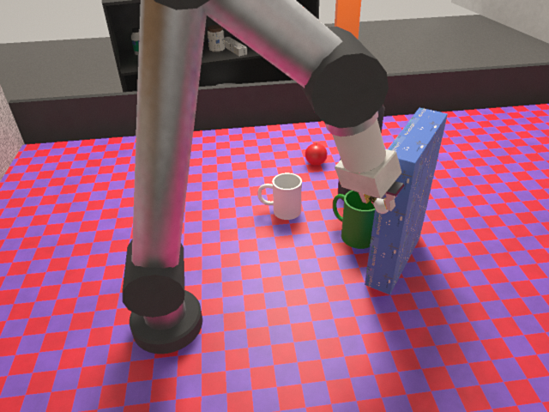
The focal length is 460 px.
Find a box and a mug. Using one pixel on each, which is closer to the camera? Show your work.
Box: at (409, 203), depth ≈ 77.2 cm
Mug: at (284, 197), depth ≈ 104.0 cm
Comparison: 77.2 < 104.0
Answer: box
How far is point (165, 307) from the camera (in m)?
0.74
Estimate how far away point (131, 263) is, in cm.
72.8
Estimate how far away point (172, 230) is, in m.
0.68
